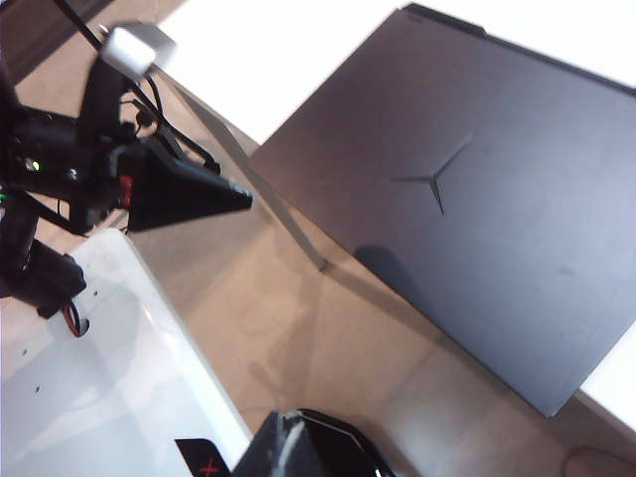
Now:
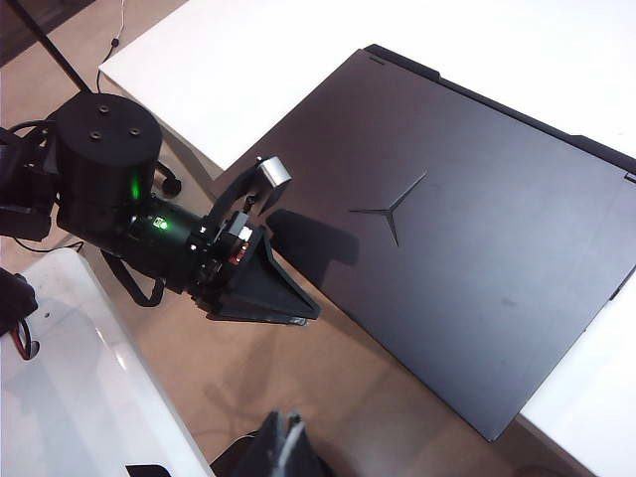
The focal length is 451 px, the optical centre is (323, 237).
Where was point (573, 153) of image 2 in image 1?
[634, 105]
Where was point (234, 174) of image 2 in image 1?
[271, 149]
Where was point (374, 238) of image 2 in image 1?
[417, 207]
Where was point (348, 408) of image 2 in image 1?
[391, 387]
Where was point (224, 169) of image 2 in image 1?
[260, 144]
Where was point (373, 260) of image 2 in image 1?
[416, 231]
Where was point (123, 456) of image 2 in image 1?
[172, 431]
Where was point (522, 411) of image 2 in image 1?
[582, 387]
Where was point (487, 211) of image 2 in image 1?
[541, 174]
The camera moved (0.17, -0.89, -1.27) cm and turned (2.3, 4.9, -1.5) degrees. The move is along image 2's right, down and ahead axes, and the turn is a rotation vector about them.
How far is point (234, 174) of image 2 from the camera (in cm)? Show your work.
In image 1: (271, 149)
Lens distortion: small
Corrected for the turn = (271, 149) rotated by (-2.3, -4.9, 1.5) degrees = (234, 165)
Shift in y = 165 - 174 = -9 px, too small to triangulate
Depth by eye: about 48.0 cm
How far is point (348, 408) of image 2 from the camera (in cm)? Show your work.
In image 1: (391, 387)
Lens distortion: small
Corrected for the turn = (391, 387) rotated by (-2.3, -4.9, 1.5) degrees = (348, 407)
Shift in y = 407 - 408 = -1 px, too small to triangulate
Depth by eye: about 106.8 cm
